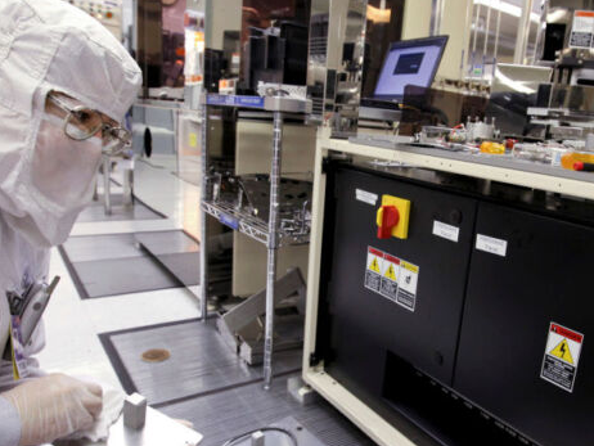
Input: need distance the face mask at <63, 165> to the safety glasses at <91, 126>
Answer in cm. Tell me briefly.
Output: Straight line: 7.8 cm.
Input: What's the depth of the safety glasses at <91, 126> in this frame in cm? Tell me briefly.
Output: I'd say 102.0 cm.
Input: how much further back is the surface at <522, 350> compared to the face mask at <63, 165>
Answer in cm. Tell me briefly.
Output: Something like 23.4 cm.
